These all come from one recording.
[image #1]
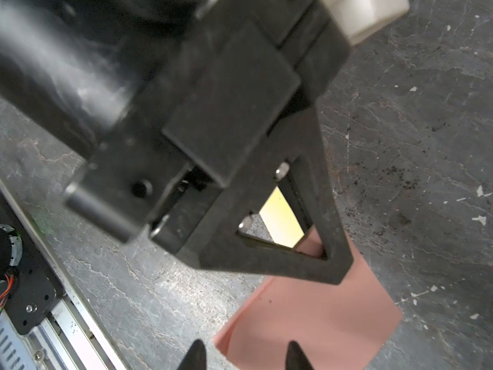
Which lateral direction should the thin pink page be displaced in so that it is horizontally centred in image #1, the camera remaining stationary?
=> Left
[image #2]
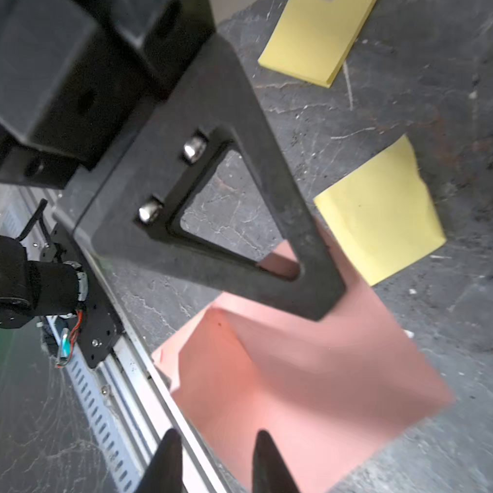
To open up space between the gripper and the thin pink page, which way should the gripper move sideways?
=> Left
